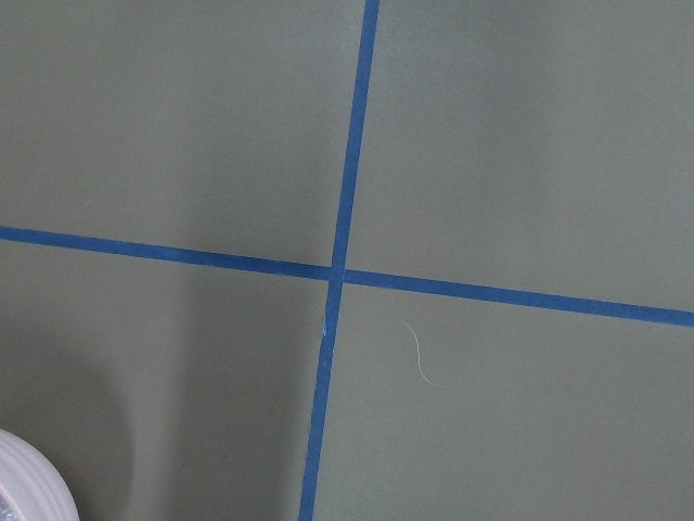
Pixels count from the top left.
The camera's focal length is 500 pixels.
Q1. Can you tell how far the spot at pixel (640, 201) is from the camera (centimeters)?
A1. 35.0

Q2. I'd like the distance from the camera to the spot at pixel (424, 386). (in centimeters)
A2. 35.4

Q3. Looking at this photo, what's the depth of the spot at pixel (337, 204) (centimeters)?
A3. 36.0

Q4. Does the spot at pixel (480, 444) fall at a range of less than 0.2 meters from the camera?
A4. no

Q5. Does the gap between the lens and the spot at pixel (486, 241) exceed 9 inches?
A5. yes

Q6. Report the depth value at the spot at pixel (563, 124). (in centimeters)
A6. 35.4

